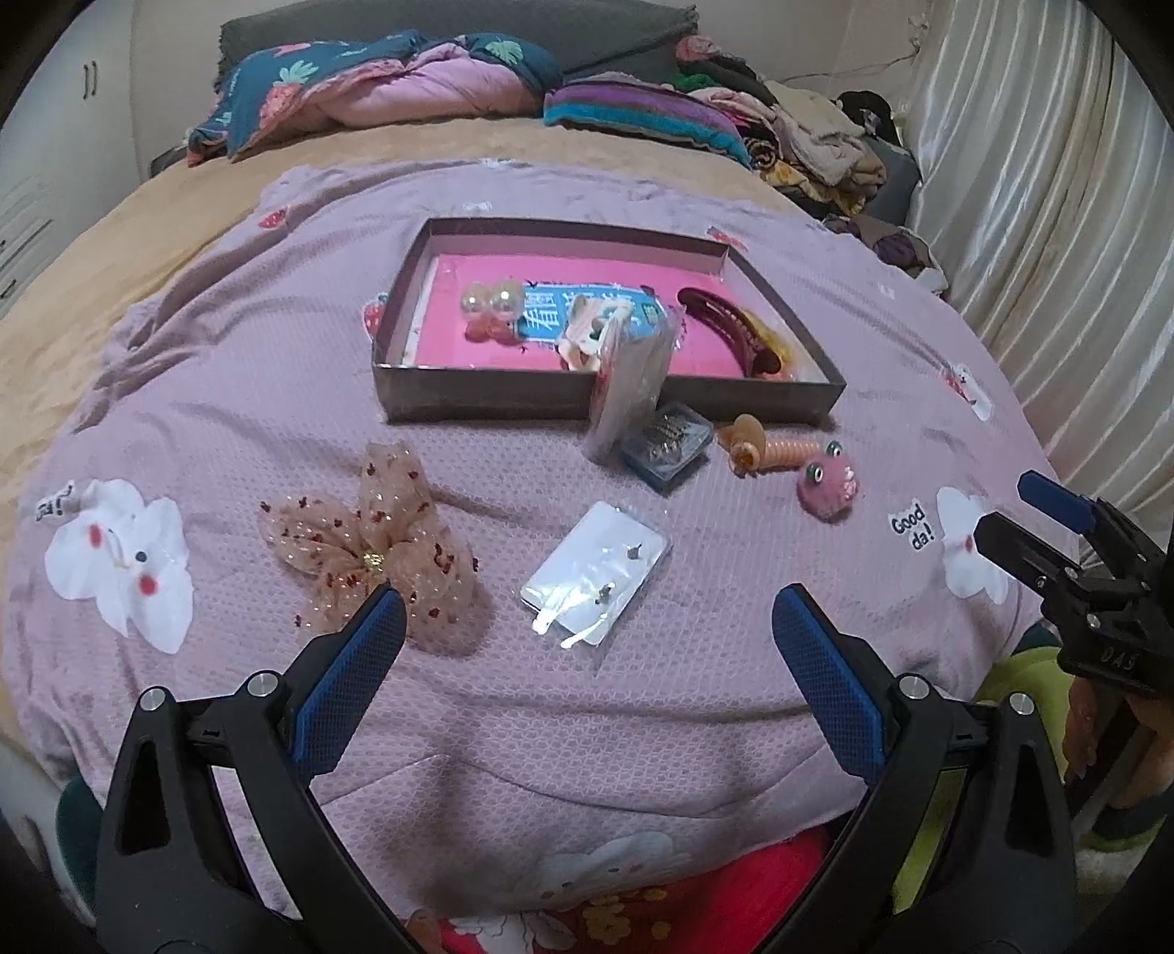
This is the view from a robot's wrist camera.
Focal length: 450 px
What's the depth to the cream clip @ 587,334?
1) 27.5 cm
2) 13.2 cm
1) 27.5 cm
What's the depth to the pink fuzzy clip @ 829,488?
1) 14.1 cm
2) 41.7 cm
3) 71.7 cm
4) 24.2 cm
4) 24.2 cm
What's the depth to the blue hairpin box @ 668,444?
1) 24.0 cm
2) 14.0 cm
1) 24.0 cm
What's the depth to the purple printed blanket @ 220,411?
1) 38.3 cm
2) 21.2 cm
2) 21.2 cm
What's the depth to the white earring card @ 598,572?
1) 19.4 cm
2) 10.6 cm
1) 19.4 cm
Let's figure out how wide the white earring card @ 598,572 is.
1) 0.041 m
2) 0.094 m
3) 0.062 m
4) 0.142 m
1) 0.041 m
